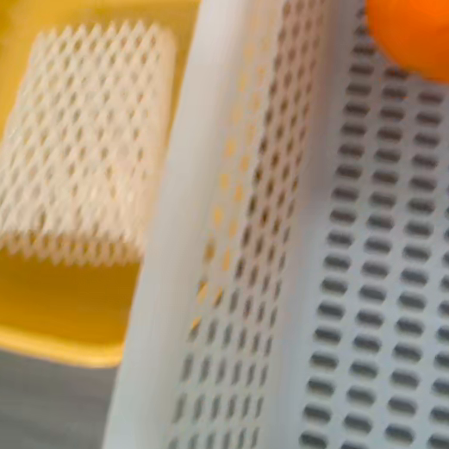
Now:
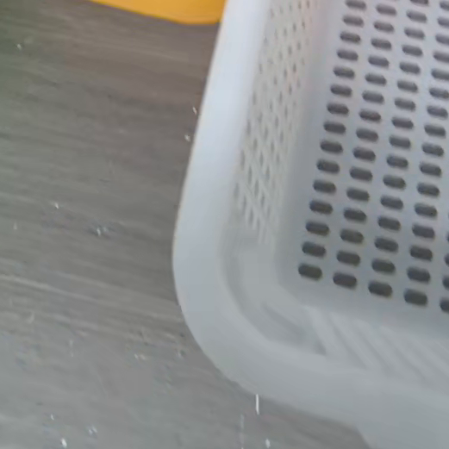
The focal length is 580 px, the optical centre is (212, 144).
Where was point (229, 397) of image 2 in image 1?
out of view
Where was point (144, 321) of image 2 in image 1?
out of view
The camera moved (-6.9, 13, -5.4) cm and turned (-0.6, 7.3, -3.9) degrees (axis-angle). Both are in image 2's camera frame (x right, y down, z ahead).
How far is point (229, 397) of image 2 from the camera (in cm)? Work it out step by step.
Same point in image 1: out of view, so can't triangulate
Estimated depth ≈ 25.0 cm
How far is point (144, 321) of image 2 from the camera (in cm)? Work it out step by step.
Same point in image 1: out of view, so can't triangulate
Estimated depth ≈ 26.2 cm
